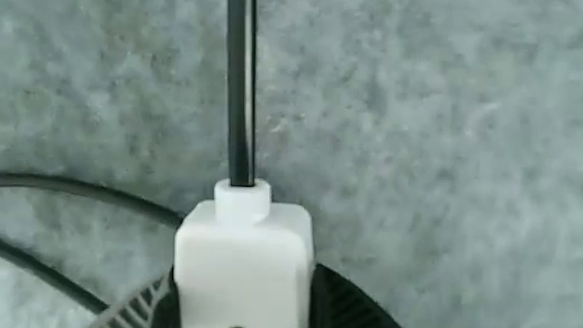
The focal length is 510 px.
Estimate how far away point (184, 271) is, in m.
0.113
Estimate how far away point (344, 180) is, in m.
0.137
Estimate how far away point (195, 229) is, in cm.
11.0
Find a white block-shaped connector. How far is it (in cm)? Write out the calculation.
Position in the image: (243, 246)
Edge pixels: (180, 300), (309, 303)
Apparent size = √((309 - 180)² + (303 - 300)²) = 129 px
True size ≈ 2.9 cm
Distance from the camera = focal length × true size / apparent size = 510 × 2.9 / 129 = 11.5 cm
